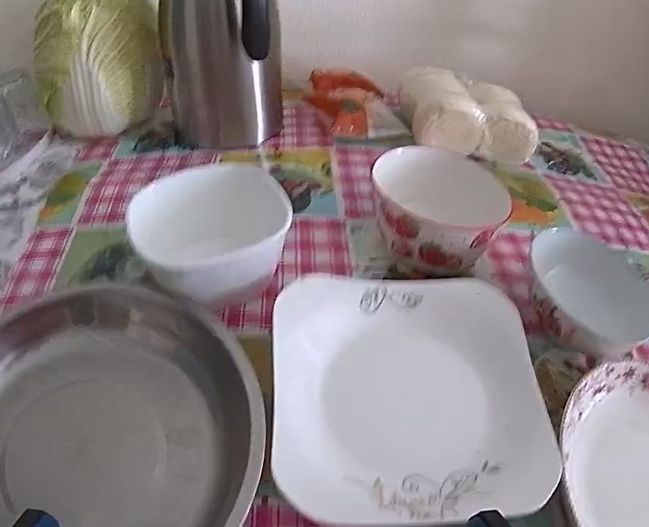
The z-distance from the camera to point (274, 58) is 48.2 cm.
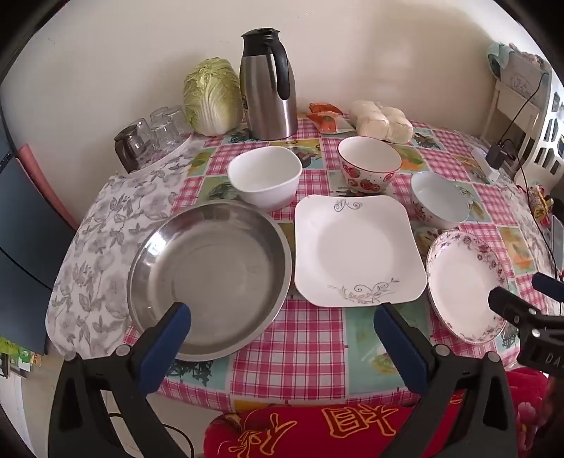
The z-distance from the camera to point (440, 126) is 54.1 cm.
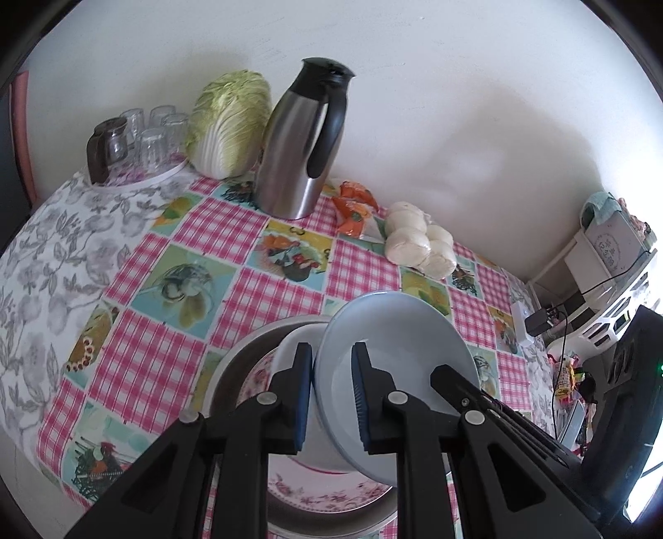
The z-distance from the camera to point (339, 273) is 39.8 cm.
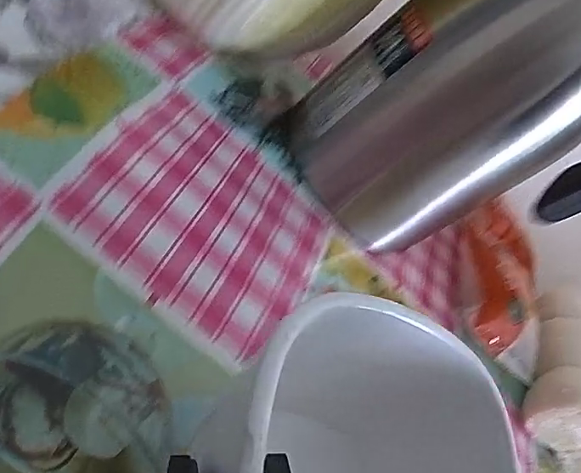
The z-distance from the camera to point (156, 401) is 19.3 cm.
